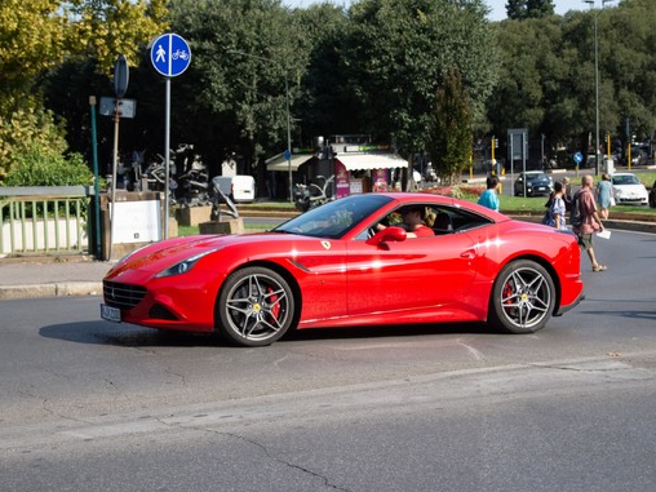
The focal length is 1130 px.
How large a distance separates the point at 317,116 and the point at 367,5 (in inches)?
287

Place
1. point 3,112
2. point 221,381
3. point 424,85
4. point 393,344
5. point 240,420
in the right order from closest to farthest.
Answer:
point 240,420, point 221,381, point 393,344, point 3,112, point 424,85

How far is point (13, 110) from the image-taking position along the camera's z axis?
101 feet

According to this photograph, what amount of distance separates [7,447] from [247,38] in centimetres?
5956

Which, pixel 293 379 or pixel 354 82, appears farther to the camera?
pixel 354 82

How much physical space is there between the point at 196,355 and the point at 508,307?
3165mm

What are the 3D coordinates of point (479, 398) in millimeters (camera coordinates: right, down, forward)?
(1017, 1021, 7525)

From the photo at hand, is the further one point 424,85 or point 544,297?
point 424,85

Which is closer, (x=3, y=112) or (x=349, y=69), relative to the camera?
(x=3, y=112)

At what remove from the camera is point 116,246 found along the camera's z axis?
19014 mm

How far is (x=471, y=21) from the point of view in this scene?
221ft

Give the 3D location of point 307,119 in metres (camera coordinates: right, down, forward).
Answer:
(-1.20, -7.57, 67.40)

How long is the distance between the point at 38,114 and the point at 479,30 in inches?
1520

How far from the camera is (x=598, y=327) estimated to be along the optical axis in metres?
11.3

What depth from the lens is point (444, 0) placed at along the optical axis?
67.8 metres

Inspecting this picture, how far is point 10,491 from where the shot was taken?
5298 mm

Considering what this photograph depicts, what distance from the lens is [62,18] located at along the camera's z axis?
3052 centimetres

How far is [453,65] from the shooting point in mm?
64530

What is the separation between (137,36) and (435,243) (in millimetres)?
23291

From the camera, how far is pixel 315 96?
67.7 m

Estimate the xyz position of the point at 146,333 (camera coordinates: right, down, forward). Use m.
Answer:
(-1.68, 0.81, 10.39)

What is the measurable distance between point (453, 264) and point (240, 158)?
6169cm

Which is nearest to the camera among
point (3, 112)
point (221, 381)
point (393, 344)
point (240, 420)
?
point (240, 420)
